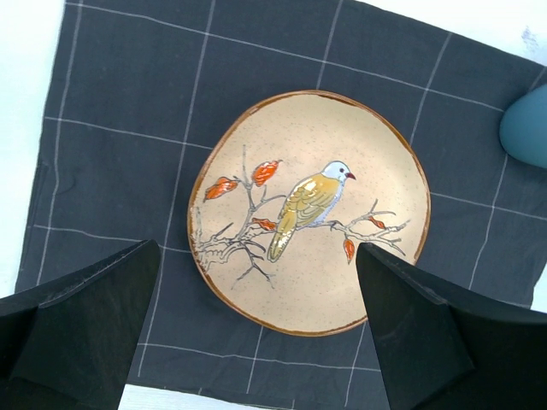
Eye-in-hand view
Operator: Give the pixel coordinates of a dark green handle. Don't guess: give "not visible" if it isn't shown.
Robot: not visible
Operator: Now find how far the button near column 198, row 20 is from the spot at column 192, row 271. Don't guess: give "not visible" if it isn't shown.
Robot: not visible
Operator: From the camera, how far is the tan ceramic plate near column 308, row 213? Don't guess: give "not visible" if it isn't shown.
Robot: It's about 28.6 centimeters away.
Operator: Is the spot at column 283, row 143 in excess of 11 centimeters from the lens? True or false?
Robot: True
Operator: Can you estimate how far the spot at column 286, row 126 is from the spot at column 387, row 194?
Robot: My estimate is 10.5 centimeters.
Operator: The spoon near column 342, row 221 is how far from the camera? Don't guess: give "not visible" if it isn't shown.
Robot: not visible
